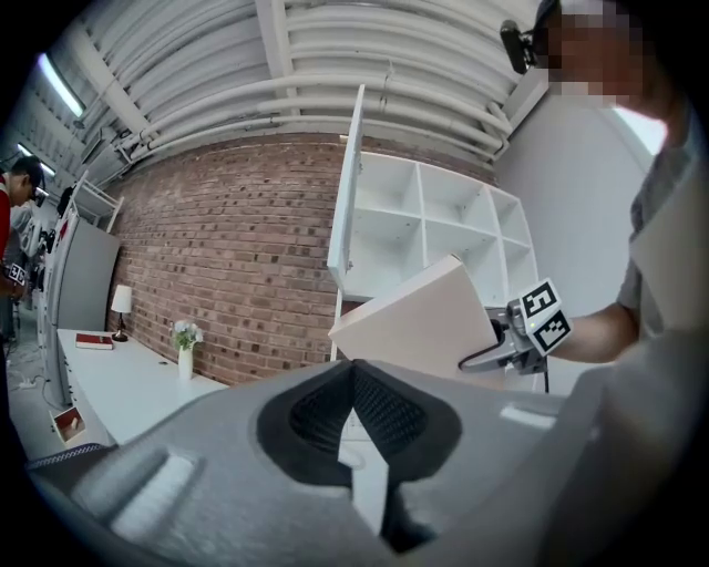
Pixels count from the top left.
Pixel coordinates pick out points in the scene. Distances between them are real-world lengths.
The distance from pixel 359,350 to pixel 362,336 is 3 cm.
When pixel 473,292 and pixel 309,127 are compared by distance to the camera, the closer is pixel 473,292.
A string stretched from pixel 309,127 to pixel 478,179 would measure 145 cm.
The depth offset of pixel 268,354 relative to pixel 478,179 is -35 cm.
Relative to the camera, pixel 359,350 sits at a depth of 27 cm.
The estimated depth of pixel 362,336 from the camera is 26 cm.
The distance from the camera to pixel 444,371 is 25 cm.
